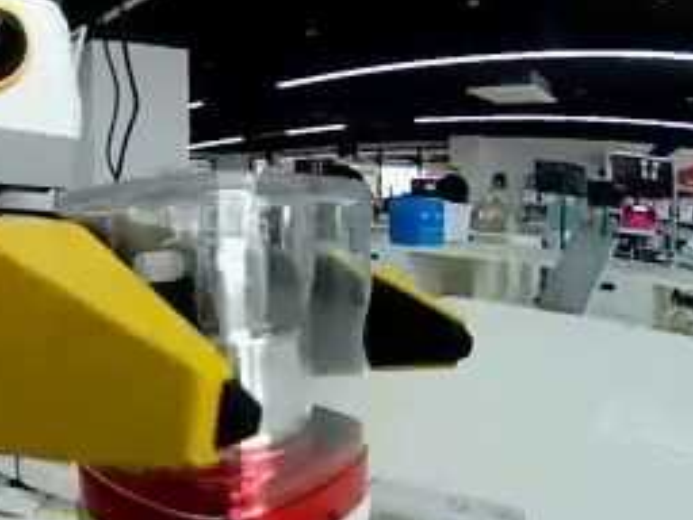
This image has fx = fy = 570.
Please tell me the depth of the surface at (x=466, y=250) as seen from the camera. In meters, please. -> 2.73 metres
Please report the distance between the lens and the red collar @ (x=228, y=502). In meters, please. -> 0.06 metres
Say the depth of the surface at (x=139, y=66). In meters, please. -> 4.53 metres
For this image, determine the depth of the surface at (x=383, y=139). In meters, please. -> 5.93 metres
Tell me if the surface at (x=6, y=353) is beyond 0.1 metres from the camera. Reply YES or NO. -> NO
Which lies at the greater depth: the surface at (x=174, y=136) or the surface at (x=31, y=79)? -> the surface at (x=174, y=136)
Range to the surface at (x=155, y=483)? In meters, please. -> 0.06 metres
